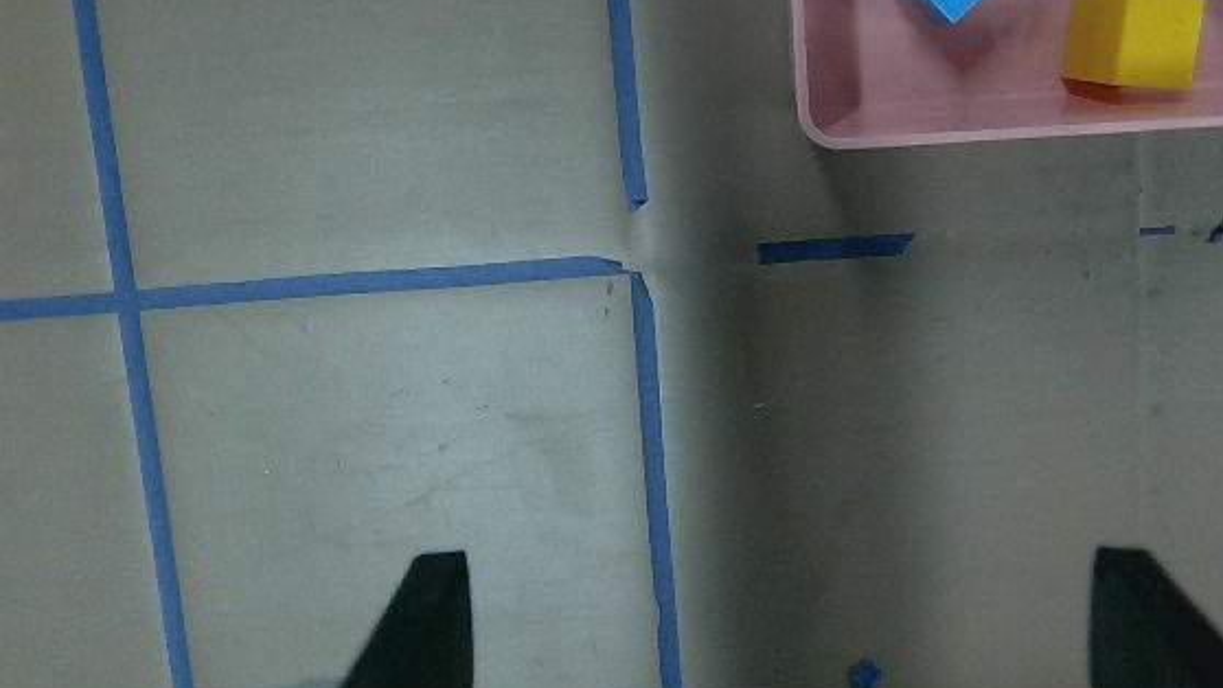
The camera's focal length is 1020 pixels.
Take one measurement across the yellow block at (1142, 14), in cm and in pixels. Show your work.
True size ≈ 5.6 cm
Edge pixels: (1075, 4), (1201, 23)
Size in the image = sqrt((1201 - 1075)^2 + (23 - 4)^2) = 127 px
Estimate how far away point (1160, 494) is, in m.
0.501
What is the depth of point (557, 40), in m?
0.464
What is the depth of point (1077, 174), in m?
0.479
